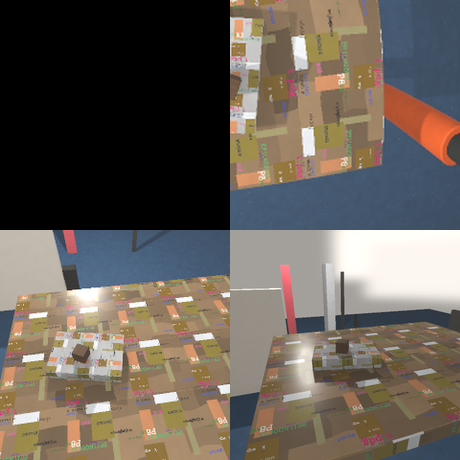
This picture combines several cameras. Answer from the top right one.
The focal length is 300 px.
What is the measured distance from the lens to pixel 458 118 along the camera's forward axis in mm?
1778

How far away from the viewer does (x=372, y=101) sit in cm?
53.4

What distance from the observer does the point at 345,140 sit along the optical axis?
53.9cm

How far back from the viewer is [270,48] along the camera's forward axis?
44.4 centimetres

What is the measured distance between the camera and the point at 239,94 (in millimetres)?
420

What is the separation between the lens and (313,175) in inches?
21.23
